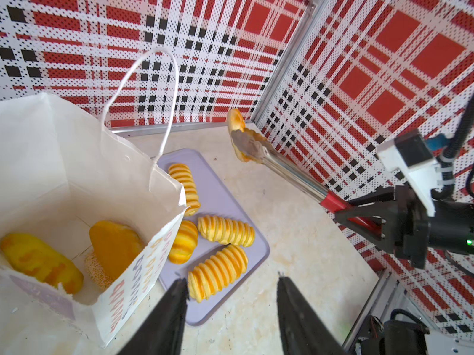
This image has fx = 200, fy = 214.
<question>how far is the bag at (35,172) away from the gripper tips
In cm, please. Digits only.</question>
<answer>33.0</answer>
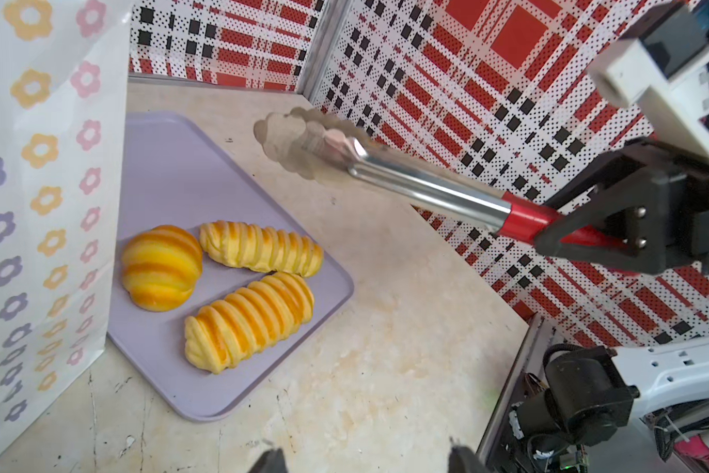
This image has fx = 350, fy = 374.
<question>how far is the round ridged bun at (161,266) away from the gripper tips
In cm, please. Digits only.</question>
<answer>30.0</answer>
